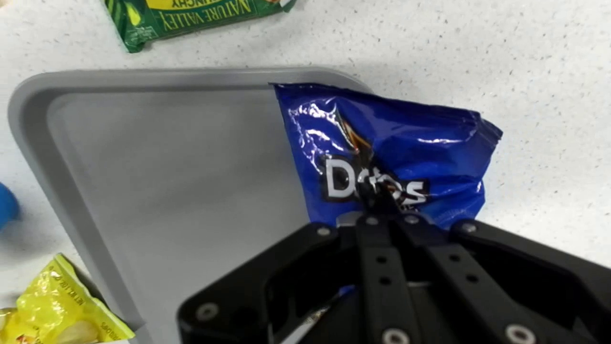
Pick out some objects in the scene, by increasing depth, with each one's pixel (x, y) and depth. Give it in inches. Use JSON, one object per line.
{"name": "gray plastic tray", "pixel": [163, 183], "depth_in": 12.6}
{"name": "blue round object", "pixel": [9, 209], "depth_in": 13.4}
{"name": "yellow snack bag", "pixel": [56, 307], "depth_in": 14.9}

